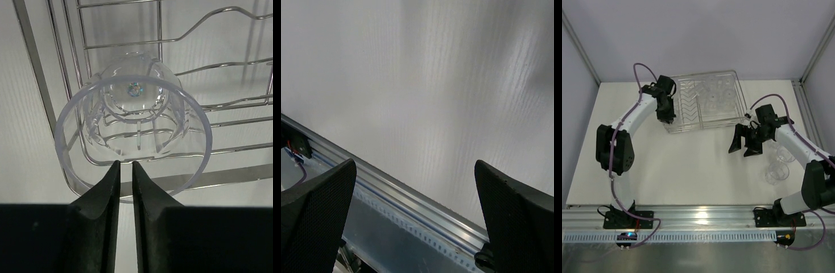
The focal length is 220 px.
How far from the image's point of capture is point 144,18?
0.650 ft

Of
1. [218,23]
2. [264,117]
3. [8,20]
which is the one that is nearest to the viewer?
[8,20]

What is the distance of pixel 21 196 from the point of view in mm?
277

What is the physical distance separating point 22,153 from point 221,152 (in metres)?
0.239

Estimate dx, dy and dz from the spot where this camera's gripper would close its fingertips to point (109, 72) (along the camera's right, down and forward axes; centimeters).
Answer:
(-1.8, -8.0, 6.5)

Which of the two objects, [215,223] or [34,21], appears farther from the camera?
[34,21]

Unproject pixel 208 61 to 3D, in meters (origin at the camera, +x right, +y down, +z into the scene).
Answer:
(0.073, -0.075, 0.225)

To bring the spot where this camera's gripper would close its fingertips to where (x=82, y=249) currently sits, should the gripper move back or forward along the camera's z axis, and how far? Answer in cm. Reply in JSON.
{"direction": "back", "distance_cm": 10.9}

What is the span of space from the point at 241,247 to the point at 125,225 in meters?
0.321

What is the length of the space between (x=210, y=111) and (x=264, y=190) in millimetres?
169

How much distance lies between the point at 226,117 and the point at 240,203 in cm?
15.5

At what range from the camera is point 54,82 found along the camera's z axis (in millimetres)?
215

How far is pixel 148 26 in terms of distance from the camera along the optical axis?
0.663 ft

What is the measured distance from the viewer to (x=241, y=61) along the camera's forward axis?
9.05 inches

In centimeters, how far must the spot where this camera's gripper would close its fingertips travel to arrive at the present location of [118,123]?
9.7

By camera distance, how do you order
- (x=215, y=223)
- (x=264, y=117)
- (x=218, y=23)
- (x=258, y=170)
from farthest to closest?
1. (x=258, y=170)
2. (x=264, y=117)
3. (x=218, y=23)
4. (x=215, y=223)

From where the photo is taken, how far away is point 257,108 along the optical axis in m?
0.260

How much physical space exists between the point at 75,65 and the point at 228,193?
267mm

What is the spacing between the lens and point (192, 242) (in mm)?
31

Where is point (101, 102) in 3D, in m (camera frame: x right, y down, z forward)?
(-0.035, -0.035, 0.224)

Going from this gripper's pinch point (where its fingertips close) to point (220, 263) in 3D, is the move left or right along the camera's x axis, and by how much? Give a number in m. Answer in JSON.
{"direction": "right", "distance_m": 0.019}

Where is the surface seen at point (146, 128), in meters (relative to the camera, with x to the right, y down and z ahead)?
(0.011, -0.009, 0.242)

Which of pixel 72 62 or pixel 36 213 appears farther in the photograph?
pixel 72 62

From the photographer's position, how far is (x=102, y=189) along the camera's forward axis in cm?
9.4

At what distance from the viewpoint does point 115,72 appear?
0.698 ft

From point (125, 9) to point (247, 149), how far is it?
0.717 feet

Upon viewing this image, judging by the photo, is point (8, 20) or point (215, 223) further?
point (8, 20)
